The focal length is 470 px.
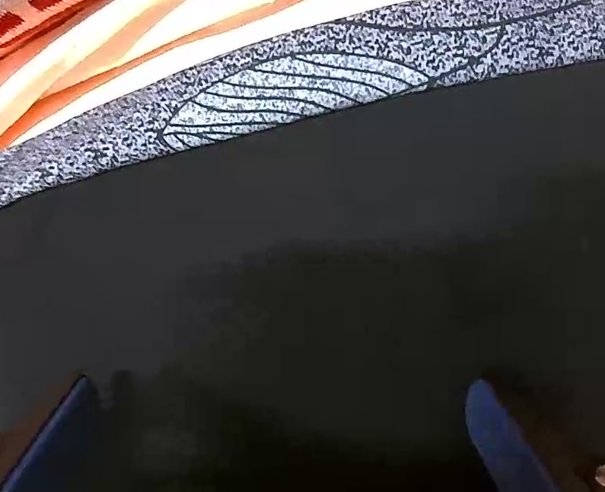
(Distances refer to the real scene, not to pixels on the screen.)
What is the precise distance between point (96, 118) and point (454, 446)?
0.16m

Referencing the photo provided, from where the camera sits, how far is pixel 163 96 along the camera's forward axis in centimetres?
15.1

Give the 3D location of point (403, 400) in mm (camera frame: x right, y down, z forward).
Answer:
(28, 43, 124)

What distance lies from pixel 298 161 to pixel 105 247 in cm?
7.6

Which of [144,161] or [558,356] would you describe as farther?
[144,161]

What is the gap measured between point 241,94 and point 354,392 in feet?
0.33

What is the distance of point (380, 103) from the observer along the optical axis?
0.479ft

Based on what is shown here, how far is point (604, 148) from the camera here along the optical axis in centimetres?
12.8

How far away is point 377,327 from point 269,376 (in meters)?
0.04

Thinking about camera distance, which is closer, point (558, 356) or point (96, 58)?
point (558, 356)

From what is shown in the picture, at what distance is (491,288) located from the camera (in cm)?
12.7

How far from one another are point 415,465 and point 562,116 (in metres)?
0.12

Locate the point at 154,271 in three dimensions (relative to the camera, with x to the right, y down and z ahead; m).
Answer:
(-0.050, 0.009, 0.152)

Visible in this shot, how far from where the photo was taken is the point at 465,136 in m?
0.14

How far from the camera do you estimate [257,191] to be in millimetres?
149

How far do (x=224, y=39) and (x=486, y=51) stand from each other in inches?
3.81

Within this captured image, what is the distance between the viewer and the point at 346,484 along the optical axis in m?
0.12

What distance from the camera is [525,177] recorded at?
0.13m

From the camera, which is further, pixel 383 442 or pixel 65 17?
pixel 65 17

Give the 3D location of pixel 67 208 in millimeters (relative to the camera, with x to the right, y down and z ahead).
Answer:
(-92, -15, 168)

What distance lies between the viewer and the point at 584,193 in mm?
127
